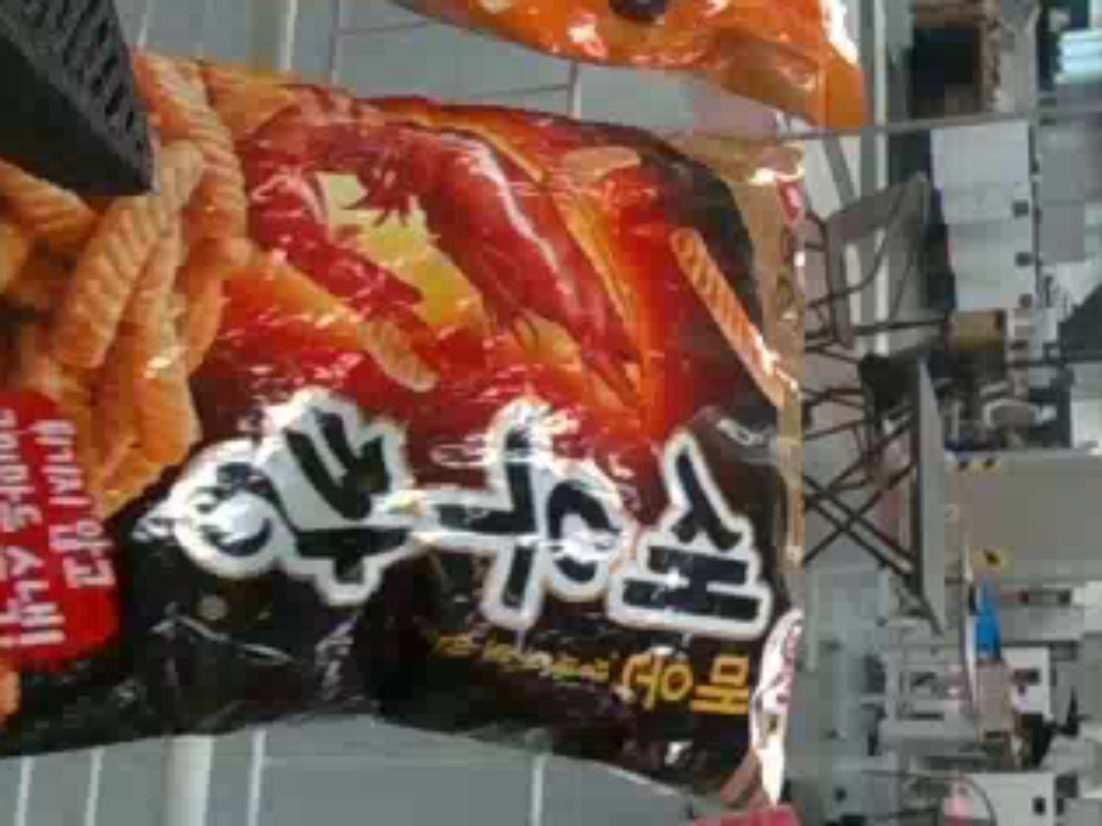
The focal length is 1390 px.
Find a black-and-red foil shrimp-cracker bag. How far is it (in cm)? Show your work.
Position in the image: (400, 414)
Edges: (277, 719), (282, 82)
Span in pixels = √((282 − 277)² + (719 − 82)²) = 637 px
True span ≈ 13.2 cm
Distance from the camera = focal length × true span / span in pixels = 1390 × 13.2 / 637 = 28.8 cm
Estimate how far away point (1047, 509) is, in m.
6.123
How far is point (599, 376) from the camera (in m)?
0.297
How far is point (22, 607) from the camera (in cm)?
24.9
